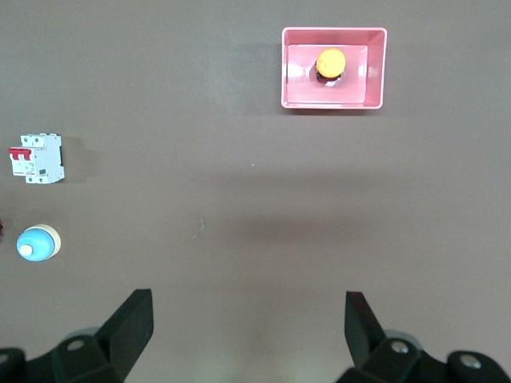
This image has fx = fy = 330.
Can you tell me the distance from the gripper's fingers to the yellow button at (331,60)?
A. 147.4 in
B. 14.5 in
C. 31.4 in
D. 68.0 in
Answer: B
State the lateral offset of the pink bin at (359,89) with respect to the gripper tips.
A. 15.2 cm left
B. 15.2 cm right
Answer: B
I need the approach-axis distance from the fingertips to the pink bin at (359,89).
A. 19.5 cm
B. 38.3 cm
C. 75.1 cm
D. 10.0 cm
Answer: B
